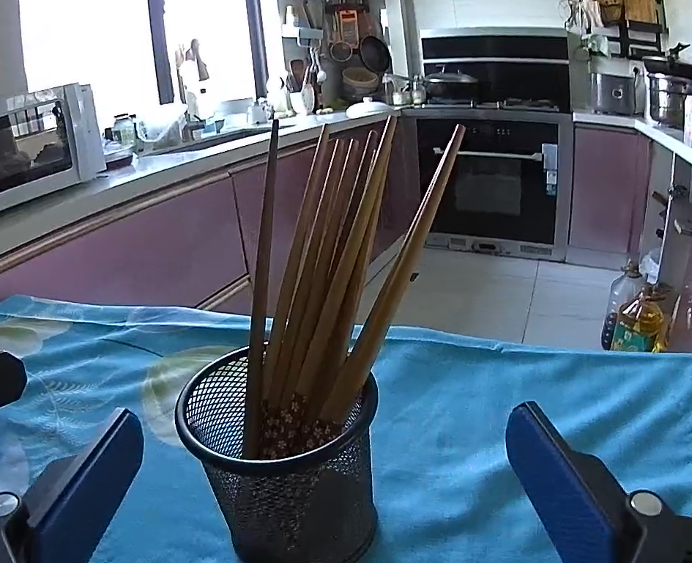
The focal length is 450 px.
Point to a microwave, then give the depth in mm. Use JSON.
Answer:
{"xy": [20, 150], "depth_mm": 779}

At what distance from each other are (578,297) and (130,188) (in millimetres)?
1860

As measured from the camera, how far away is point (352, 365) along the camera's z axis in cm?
19.8

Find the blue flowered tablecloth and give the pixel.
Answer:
[546,398]

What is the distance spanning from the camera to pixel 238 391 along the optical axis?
0.226 meters

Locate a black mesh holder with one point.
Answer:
(287, 480)

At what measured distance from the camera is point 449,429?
290 mm

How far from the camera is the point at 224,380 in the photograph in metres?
0.219

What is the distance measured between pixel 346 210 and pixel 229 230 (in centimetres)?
105.5

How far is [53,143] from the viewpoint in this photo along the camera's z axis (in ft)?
2.756

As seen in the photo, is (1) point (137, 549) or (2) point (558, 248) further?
(2) point (558, 248)

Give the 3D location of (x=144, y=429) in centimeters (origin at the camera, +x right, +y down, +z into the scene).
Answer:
(-15.3, 11.4, 30.7)

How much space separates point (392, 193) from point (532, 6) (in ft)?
4.899

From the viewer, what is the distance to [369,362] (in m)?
0.199

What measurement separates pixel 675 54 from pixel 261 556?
2.192 m

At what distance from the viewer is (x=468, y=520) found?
21.9 centimetres

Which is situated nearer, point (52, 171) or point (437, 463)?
point (437, 463)

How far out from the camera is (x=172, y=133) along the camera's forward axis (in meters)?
1.536

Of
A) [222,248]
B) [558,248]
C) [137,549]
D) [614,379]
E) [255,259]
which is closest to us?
[137,549]

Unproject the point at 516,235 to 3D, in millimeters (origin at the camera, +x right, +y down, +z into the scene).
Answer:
(921, -247, 2299)
